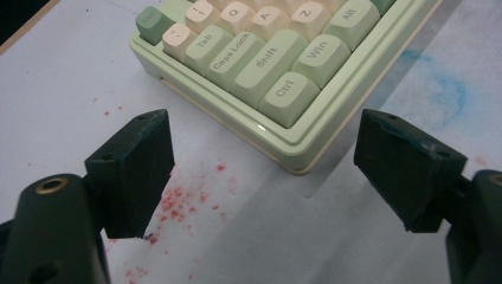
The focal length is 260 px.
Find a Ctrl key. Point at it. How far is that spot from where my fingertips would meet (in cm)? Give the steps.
Where the fingertips would meet: pixel (262, 131), depth ≈ 10.8 cm
Ctrl key: pixel (287, 101), depth ≈ 10.6 cm
Ahead = object depth - fingertip depth = 10.6 - 10.8 = -0.2 cm
Right of the fingertips ≈ 1.0 cm
Down from the fingertips ≈ -1.2 cm
Distance = √(ahead² + right² + down²) = √((-0.2)² + 1.0² + (-1.2)²) = 1.6 cm
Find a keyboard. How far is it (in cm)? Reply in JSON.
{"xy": [277, 63], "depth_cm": 11.6}
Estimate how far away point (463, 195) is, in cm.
6.7
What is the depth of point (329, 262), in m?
0.102
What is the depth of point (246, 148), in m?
0.137
